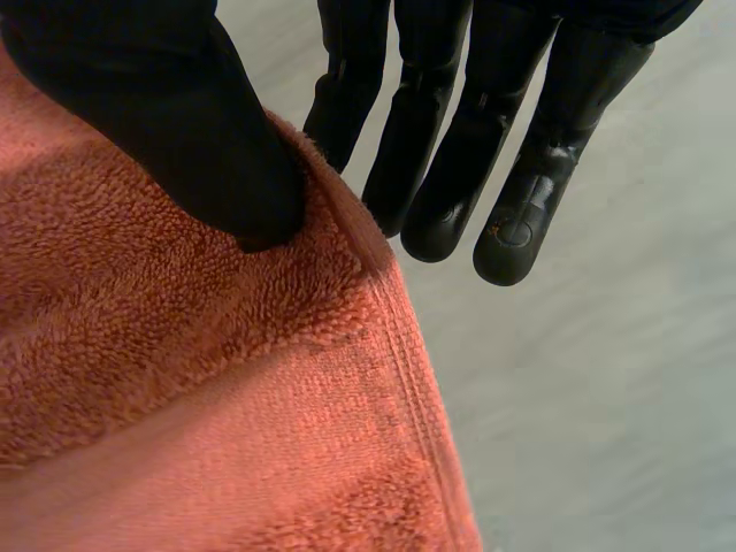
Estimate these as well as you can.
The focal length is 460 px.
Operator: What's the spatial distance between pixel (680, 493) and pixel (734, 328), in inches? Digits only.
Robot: 7.5
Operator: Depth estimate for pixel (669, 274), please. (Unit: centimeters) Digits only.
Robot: 49.7
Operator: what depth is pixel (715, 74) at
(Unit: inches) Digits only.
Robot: 19.7
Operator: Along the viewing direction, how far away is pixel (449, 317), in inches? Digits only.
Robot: 20.4
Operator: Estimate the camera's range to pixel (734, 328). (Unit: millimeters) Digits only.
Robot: 494
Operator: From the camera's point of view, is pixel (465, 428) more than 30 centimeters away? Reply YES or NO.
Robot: YES
